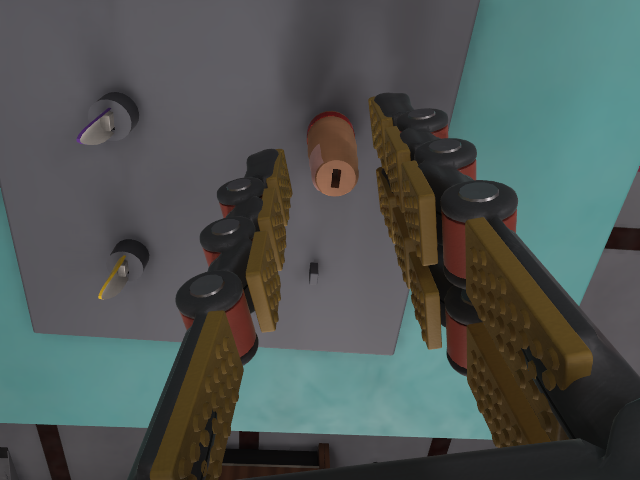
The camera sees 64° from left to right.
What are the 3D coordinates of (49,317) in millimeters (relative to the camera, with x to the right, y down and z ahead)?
(-151, 43, 285)

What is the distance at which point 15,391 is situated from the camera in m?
0.325

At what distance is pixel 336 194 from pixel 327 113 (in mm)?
49

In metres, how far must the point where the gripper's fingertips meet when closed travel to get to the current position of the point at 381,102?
0.031

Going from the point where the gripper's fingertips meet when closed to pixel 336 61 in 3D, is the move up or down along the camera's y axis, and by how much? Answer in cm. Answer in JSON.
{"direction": "up", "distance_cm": 5.9}

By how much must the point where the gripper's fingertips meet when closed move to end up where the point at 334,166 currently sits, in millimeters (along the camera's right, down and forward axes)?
(1, -10, 19)

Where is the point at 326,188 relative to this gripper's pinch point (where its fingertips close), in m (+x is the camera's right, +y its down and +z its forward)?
(-0.002, -0.002, 0.024)

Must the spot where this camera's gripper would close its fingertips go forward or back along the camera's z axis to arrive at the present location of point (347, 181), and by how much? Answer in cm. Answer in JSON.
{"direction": "forward", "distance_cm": 2.3}

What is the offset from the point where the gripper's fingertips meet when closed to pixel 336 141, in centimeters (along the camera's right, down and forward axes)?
(0.2, -2.1, 2.9)

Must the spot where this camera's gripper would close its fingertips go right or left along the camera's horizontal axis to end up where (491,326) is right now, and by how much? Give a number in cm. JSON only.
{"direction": "right", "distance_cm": 2.6}

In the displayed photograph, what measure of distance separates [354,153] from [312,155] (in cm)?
1.6

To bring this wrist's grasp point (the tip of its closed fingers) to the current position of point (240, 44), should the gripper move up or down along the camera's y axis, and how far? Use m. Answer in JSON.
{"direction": "up", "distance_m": 0.065}

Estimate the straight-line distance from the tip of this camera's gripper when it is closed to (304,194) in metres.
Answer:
0.083

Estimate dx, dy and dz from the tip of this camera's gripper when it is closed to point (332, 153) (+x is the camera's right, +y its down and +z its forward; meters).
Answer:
(0.000, -0.015, 0.020)

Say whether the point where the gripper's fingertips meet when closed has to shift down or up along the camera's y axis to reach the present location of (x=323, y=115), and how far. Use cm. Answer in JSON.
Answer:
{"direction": "up", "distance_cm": 3.7}

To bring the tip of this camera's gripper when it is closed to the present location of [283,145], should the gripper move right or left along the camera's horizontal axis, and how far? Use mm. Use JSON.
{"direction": "left", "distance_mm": 22}

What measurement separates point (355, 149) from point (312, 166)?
25mm

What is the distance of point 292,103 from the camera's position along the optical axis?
0.746ft

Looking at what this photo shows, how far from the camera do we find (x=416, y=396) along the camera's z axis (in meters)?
0.336

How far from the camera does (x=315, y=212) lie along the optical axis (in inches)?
10.06
